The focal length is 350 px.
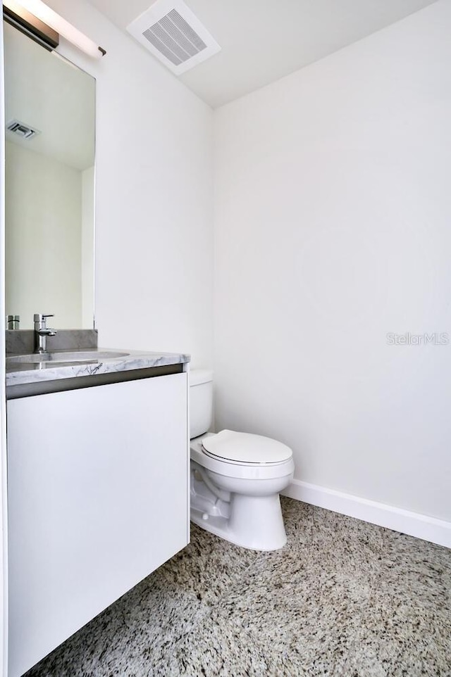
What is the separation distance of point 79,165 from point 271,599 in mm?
1944

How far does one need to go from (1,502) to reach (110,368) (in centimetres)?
38

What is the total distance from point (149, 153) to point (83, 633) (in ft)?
6.85

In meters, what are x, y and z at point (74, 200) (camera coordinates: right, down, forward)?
(-0.68, -0.62, 1.55)

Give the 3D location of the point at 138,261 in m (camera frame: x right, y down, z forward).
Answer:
(-0.46, -0.40, 1.81)

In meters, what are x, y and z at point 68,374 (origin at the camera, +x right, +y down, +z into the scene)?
(-0.39, 0.09, 0.85)

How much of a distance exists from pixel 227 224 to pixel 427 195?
116 cm

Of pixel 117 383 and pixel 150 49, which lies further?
pixel 150 49

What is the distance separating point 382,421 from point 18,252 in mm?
1830

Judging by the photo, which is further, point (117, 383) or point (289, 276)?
point (289, 276)

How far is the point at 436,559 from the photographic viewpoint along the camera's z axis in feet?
4.90

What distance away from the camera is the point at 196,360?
2217 mm

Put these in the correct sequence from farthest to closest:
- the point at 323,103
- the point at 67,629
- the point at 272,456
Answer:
the point at 323,103 → the point at 272,456 → the point at 67,629

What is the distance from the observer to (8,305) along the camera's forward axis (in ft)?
4.41

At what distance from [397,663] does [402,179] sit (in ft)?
6.16

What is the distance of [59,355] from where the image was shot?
136 centimetres

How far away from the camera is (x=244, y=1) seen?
5.12 ft

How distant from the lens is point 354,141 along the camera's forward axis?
1796mm

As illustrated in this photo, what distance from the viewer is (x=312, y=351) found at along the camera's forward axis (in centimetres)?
196

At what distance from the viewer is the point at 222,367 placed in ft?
7.69

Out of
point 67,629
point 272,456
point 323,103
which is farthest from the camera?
point 323,103

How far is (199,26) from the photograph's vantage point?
5.49ft
